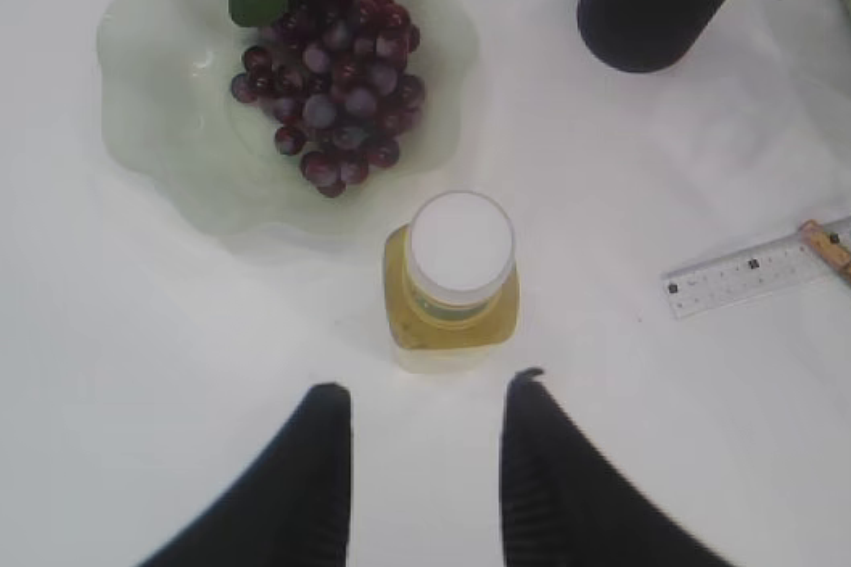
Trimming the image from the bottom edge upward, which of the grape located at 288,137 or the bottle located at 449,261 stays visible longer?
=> the grape
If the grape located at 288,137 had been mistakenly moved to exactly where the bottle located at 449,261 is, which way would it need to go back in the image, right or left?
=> left
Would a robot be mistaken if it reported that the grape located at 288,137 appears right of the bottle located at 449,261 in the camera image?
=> yes
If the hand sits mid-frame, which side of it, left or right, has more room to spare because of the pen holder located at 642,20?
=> left
